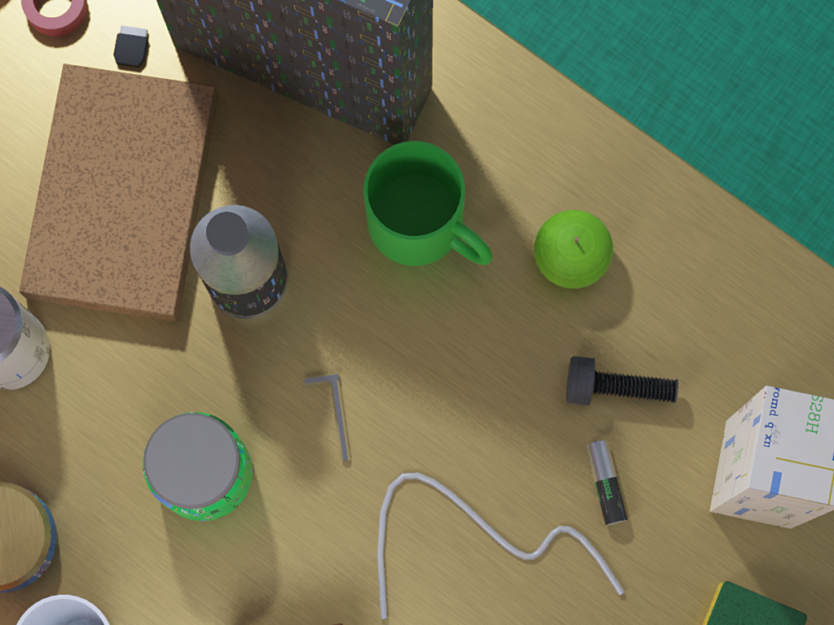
Q: How far is the plug at pixel (131, 46) from where the picture was taken? Measure in metres. No need to be exact. Answer in JSON.
A: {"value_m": 1.7}
Q: 1.1 m — is the jar at pixel (197, 466) closer than that to the camera? Answer in JSON.
A: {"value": false}
Q: Estimate the camera's range to the mug at pixel (419, 206). Measure in metres. No need to be exact. Answer in JSON.
A: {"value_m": 1.7}
